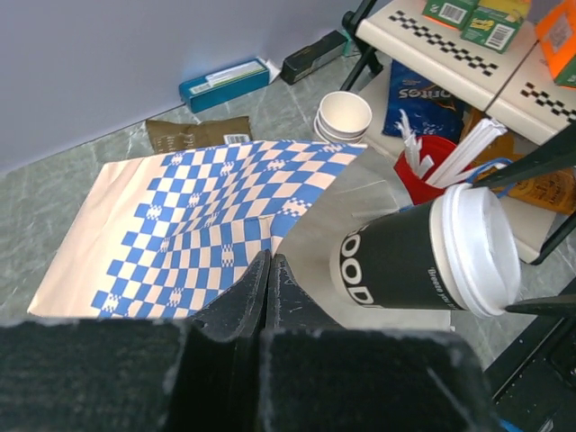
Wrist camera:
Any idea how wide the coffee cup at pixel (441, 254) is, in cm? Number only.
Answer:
7.0
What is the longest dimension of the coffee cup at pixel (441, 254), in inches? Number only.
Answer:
4.7
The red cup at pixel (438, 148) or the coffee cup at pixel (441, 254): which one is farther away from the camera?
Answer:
red cup
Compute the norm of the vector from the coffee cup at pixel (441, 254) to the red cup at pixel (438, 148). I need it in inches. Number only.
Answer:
15.8
